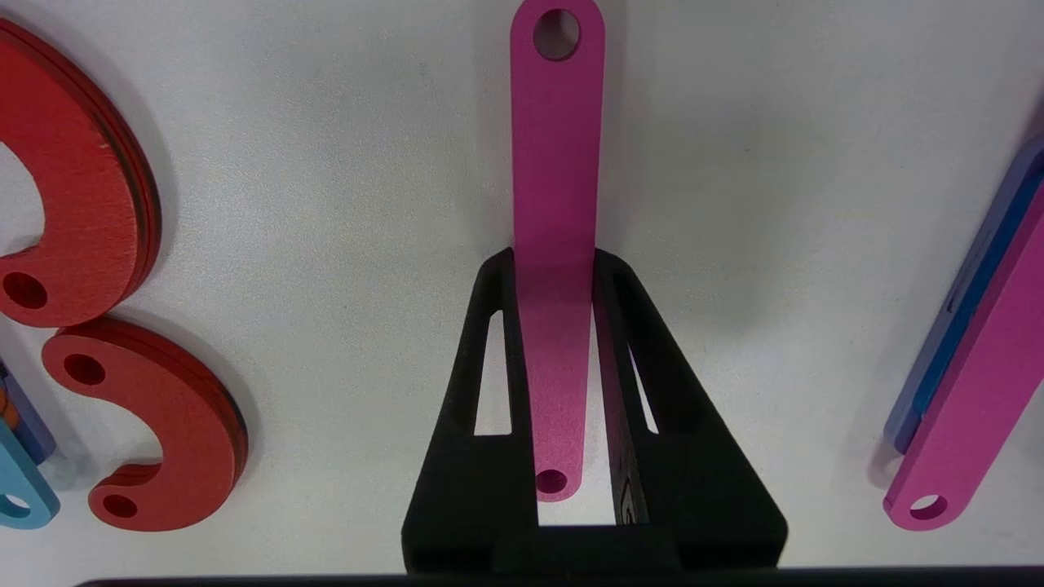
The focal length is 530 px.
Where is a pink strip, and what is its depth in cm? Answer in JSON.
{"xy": [556, 86], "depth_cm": 9.3}
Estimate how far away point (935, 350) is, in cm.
12.9
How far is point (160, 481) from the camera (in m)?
0.148
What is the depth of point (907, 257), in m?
0.118
